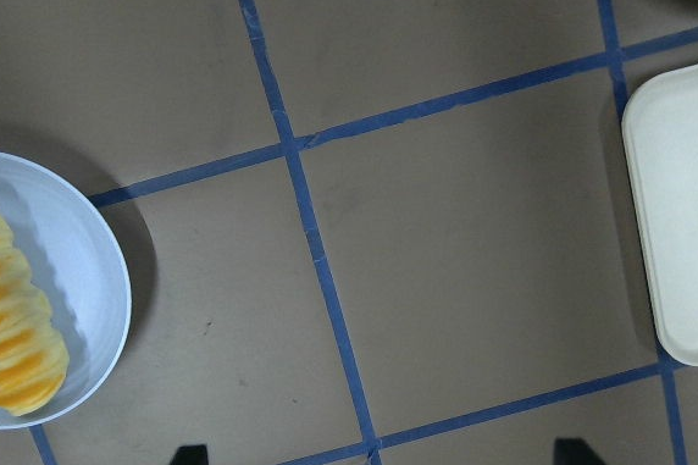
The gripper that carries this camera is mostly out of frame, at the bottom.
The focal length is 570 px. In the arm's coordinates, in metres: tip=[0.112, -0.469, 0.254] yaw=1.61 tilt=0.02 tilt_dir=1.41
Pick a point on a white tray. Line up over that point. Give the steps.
White tray: at (672, 118)
Going straight down, the gripper lands at: (346, 286)
Error right in the picture ≈ 0.238 m
Error up in the picture ≈ 0.118 m
Picture right, in the arm's axes = (cos(yaw), sin(yaw)) = (cos(1.61), sin(1.61)) = (-0.039, 0.999)
Picture up, in the arm's axes = (-sin(yaw), cos(yaw)) = (-0.999, -0.039)
Move = error right * picture right + error up * picture up = 0.238 * (-0.039, 0.999) + 0.118 * (-0.999, -0.039) = (-0.127, 0.233) m
Target = tip + move = (0.112, -0.469) + (-0.127, 0.233) = (-0.015, -0.236) m
Distance to move = sqrt((-0.127)^2 + 0.233^2) = 0.265 m
Lined up to begin with (within 0.02 m)? 0.265 >= 0.02, so no
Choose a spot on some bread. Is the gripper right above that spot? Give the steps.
Bread: at (11, 348)
Going straight down, the gripper lands at: (346, 286)
Error right in the picture ≈ -0.229 m
Error up in the picture ≈ -0.028 m
Picture right, in the arm's axes = (cos(yaw), sin(yaw)) = (cos(1.61), sin(1.61)) = (-0.039, 0.999)
Picture up, in the arm's axes = (-sin(yaw), cos(yaw)) = (-0.999, -0.039)
Move = error right * picture right + error up * picture up = -0.229 * (-0.039, 0.999) + (-0.028) * (-0.999, -0.039) = (0.037, -0.228) m
Target = tip + move = (0.112, -0.469) + (0.037, -0.228) = (0.149, -0.697) m
Distance to move = sqrt(0.037^2 + (-0.228)^2) = 0.231 m
Lined up (within 0.02 m)? 0.231 >= 0.02, so no
